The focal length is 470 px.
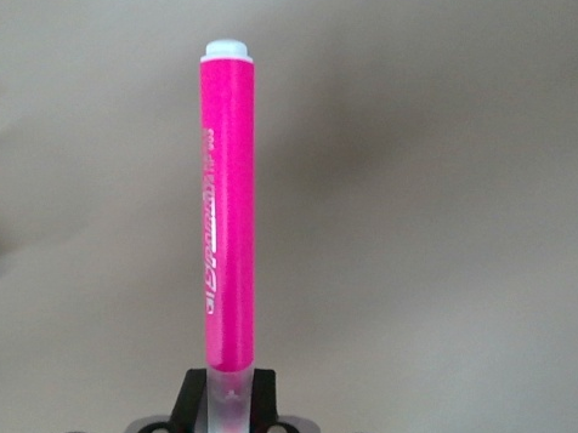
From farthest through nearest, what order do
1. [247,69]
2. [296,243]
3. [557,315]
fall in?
[557,315] → [296,243] → [247,69]

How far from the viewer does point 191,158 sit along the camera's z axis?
0.340 metres

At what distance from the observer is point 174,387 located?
0.438 m

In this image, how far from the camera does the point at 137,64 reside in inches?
12.15

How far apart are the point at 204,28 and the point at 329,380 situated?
1.059 feet

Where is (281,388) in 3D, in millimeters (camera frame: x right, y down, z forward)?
(-8, 163, 444)

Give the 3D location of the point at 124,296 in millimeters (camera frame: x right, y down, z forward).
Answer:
(-140, 68, 390)

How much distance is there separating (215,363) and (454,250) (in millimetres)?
292

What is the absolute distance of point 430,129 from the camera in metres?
0.340

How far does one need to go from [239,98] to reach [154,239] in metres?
0.268

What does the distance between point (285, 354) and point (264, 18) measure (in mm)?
282

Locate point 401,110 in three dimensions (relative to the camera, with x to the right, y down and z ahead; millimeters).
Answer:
(78, -74, 333)

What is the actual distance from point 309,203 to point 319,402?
8.35 inches

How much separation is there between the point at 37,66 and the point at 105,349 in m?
0.248

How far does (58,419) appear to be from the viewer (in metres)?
0.450

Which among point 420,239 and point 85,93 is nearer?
point 85,93

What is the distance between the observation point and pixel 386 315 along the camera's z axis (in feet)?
1.353

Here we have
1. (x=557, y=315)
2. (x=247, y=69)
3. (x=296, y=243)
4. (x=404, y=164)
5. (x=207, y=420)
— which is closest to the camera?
(x=247, y=69)

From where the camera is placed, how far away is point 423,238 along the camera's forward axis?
1.247ft

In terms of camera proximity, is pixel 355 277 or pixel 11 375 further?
pixel 11 375

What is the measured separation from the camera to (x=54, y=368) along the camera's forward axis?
1.380ft

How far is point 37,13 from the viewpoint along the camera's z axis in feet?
0.954

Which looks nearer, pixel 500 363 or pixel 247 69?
pixel 247 69
